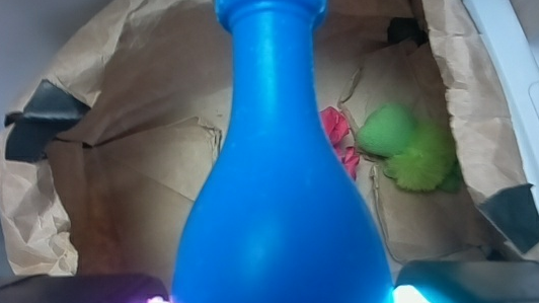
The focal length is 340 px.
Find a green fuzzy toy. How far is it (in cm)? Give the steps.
Pixel: (418, 149)
Edges: (396, 183), (429, 121)
Apparent size = √((429 - 396)² + (183 - 121)²) = 70 px
Actual size ≈ 4.4 cm
Depth = focal length × actual size / apparent size = 340 × 4.4 / 70 = 21.4 cm
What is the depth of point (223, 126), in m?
0.25
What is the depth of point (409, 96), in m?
0.23
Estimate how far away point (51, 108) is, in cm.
14.5
